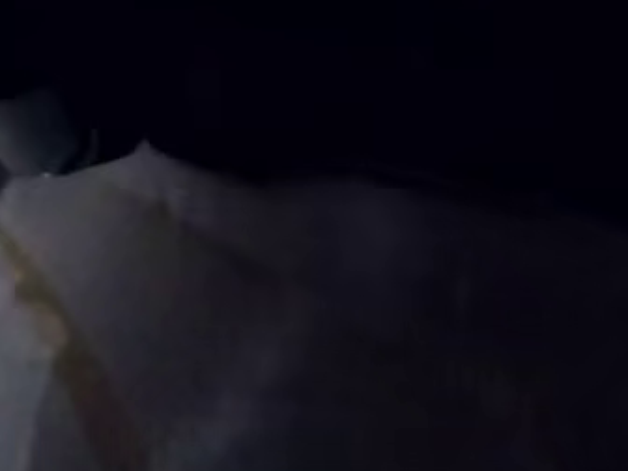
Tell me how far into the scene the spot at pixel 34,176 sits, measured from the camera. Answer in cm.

9.8

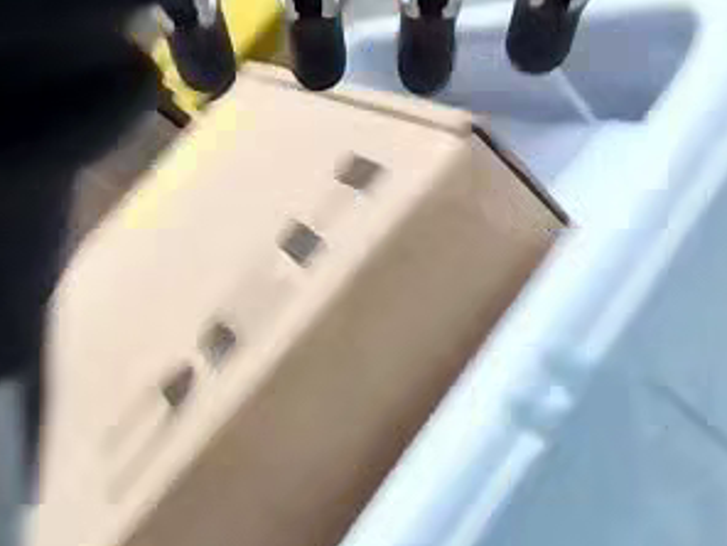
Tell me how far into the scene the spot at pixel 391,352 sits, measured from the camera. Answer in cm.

26.9

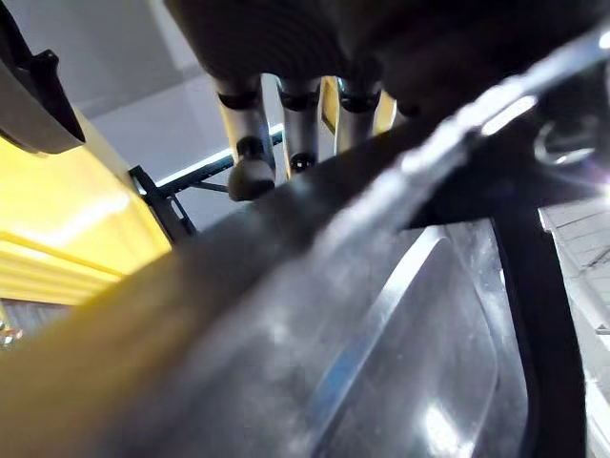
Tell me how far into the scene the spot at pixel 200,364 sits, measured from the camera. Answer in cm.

8.0

